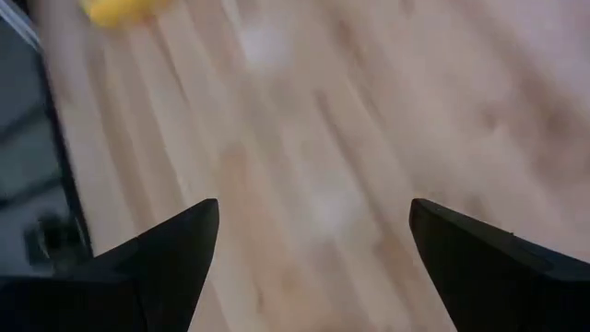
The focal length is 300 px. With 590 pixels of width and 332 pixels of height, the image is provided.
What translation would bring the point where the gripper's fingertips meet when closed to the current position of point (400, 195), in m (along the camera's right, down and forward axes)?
(0.085, 0.009, 0.160)

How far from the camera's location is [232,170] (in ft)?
1.057

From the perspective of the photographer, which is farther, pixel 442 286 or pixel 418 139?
pixel 418 139

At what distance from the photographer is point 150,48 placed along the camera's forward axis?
0.382 m

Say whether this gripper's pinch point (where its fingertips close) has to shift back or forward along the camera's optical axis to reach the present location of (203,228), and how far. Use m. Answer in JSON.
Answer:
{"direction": "back", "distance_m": 0.018}

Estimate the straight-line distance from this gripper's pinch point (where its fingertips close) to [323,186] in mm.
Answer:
183

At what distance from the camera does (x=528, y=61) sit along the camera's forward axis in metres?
0.255

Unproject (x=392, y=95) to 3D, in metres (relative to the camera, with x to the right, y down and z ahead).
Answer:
(0.093, -0.065, 0.284)

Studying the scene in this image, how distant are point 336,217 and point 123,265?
236mm

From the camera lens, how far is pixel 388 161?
27.6 cm

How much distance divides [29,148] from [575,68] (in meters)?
0.633

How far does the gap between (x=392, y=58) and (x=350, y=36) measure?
49mm

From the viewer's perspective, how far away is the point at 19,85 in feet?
1.463

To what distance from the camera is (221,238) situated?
1.030 feet

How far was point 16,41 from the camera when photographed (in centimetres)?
46.4

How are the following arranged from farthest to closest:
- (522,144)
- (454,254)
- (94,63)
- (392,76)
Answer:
(94,63) → (392,76) → (522,144) → (454,254)

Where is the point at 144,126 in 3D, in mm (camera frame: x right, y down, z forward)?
(-183, -45, 366)

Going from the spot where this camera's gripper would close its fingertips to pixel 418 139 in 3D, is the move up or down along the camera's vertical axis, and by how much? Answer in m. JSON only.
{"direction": "up", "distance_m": 0.040}

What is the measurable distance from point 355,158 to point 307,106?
73mm

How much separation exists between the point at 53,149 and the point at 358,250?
42.2 cm

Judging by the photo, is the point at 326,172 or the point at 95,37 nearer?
the point at 326,172

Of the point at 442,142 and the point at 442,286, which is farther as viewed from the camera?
the point at 442,142

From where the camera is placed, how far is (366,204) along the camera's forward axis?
0.277 meters

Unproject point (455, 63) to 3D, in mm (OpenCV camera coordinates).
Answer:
(147, -92, 272)

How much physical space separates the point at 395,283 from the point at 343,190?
0.093 m

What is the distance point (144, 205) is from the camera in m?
0.349

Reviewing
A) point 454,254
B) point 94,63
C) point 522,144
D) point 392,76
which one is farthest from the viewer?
point 94,63
